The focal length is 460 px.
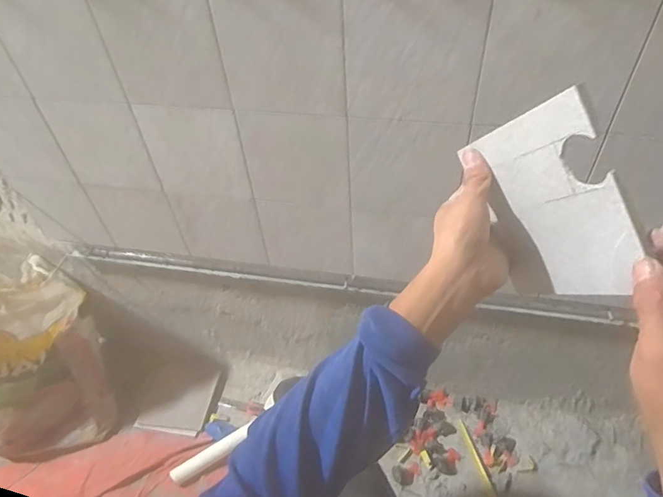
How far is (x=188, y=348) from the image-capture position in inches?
43.88

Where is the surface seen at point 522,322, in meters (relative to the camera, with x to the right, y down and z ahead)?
(0.346, 0.134, 0.822)

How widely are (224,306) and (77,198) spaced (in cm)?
34.8

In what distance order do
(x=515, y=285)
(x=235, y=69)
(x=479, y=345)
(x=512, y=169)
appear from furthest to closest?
(x=479, y=345)
(x=515, y=285)
(x=235, y=69)
(x=512, y=169)

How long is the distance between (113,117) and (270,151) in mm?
230

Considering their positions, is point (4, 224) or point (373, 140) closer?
point (373, 140)

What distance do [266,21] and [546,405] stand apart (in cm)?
93.3

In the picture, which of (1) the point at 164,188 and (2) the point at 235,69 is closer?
(2) the point at 235,69

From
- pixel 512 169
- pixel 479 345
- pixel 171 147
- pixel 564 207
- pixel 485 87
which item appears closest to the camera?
pixel 564 207

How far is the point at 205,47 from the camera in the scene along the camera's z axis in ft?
1.84

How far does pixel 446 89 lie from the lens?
524 millimetres

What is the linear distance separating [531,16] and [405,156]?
0.21 metres

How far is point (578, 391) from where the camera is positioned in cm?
93.2

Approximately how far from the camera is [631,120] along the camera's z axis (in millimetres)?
496

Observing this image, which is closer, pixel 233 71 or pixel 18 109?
pixel 233 71

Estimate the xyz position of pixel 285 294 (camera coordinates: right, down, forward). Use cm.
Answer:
(-9.1, 9.2, 91.3)

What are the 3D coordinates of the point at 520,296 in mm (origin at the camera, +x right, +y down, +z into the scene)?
(311, 79, 747)

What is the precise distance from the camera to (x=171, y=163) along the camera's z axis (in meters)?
0.69

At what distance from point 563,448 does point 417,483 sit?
316 mm

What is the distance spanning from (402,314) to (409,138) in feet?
0.94

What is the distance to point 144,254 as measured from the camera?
89.9 centimetres

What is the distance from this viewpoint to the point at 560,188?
13.31 inches

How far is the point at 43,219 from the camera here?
2.929 ft
